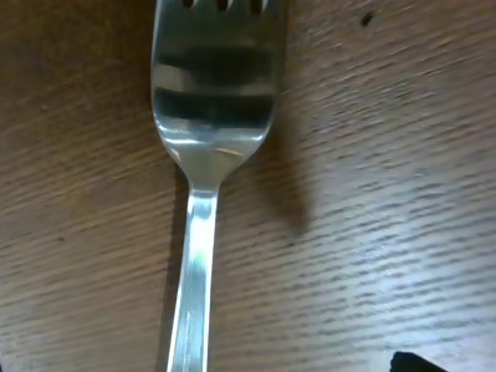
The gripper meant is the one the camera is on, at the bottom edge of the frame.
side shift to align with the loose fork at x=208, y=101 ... right 4 mm
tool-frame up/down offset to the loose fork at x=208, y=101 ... up 59 mm
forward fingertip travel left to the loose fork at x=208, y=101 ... 16 mm
